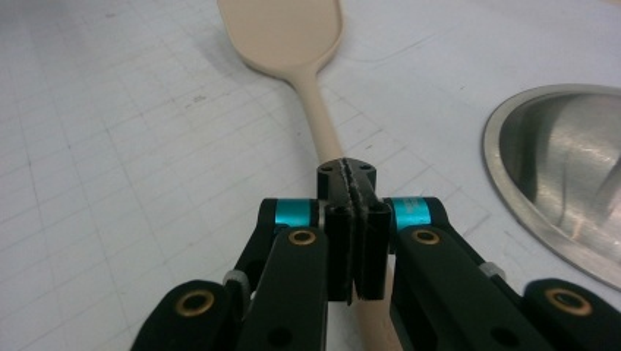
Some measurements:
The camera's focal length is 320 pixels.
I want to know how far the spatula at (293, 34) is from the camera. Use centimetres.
24.7 centimetres
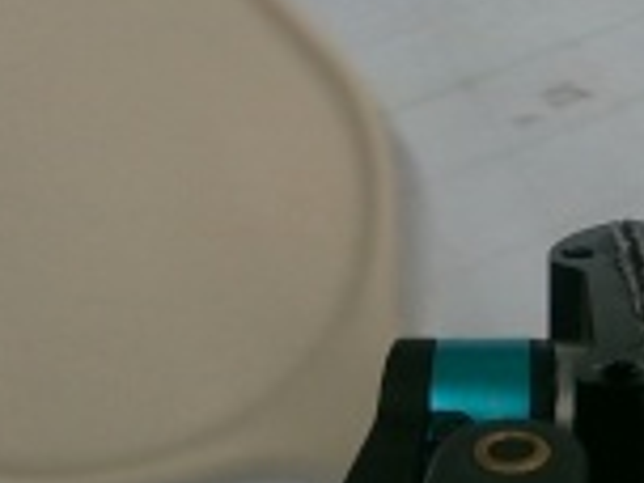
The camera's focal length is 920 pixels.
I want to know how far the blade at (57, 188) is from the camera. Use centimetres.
18.7 centimetres
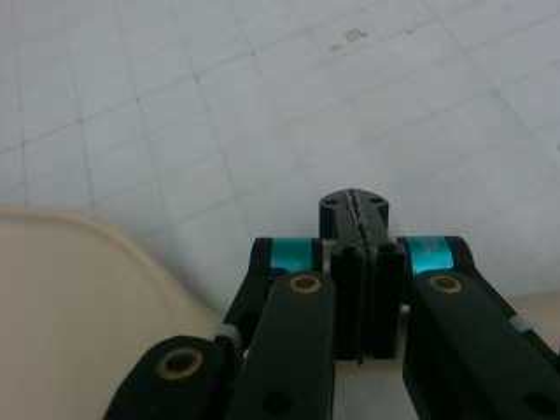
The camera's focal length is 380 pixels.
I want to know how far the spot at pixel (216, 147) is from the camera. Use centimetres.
13.6 centimetres
